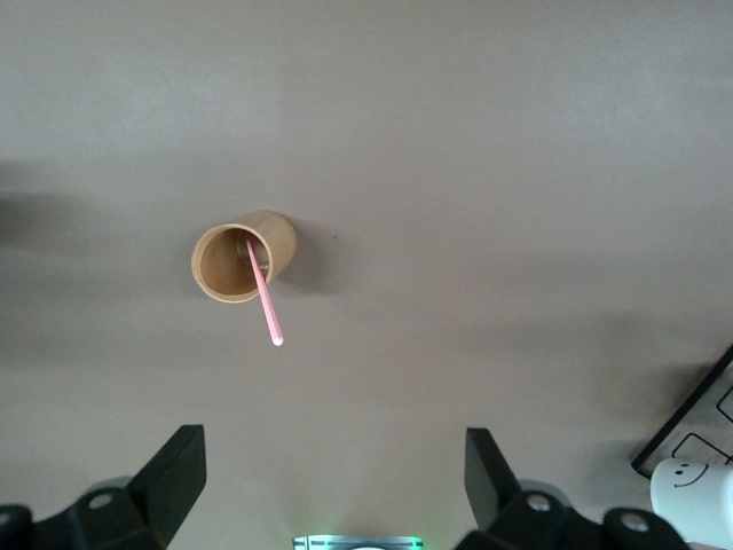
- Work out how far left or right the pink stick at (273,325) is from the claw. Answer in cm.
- 7.6 cm left
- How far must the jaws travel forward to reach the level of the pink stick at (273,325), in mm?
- 248 mm
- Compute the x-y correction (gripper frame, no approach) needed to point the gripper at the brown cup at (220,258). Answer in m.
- 0.151 m left and 0.042 m up
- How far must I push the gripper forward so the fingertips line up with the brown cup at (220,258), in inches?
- 13.2 in
